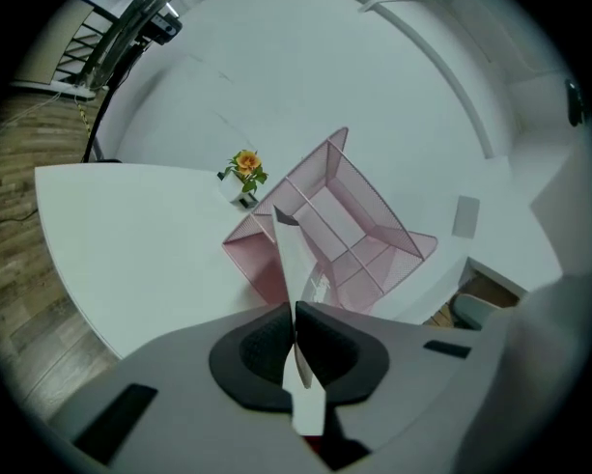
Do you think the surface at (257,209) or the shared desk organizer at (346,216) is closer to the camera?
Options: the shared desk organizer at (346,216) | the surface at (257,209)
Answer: the surface at (257,209)
